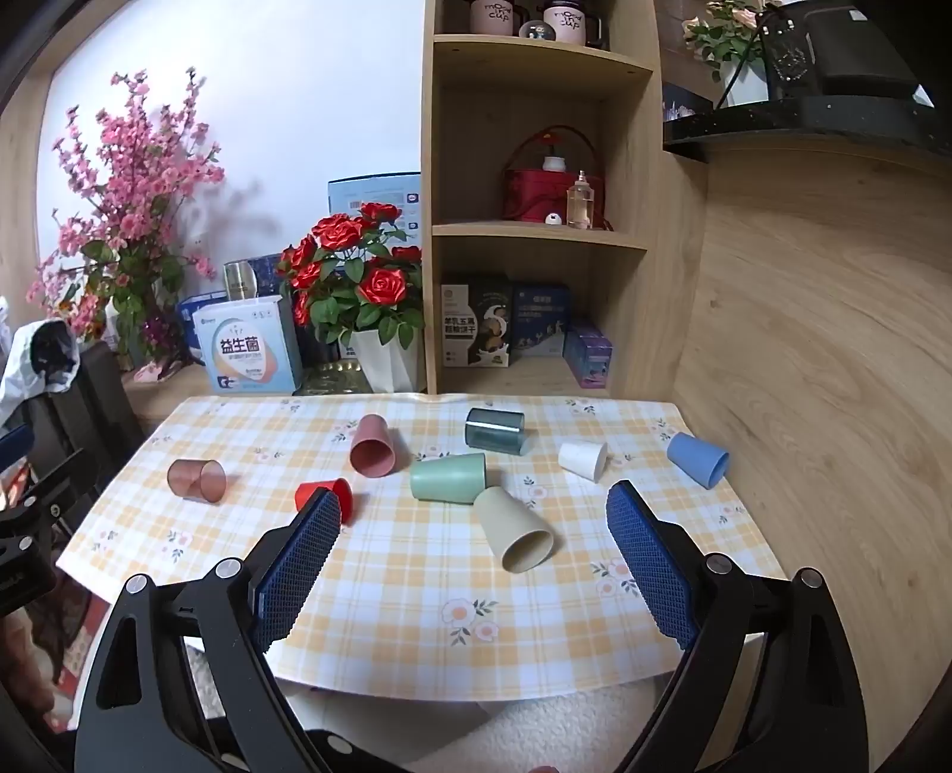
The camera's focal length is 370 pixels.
To reach the blue cup at [702, 460], the blue-and-white box at [249, 345] would have to move horizontally in the image, toward the right.
the beige cup at [507, 514] is the destination; in depth from the camera, the white pot at [391, 368] goes closer
The beige cup at [507, 514] is the target; the vertical direction the white pot at [391, 368] needs to travel in the image is down.
Moving the white cup at [580, 457] over to the blue-and-white box at [249, 345] requires a horizontal shift in the frame to the left.
Taking the beige cup at [507, 514] as reference, the blue cup at [702, 460] appears on the right side in the photo.
With the white pot at [391, 368] as the reference, the white cup at [580, 457] lies to the right in the picture.
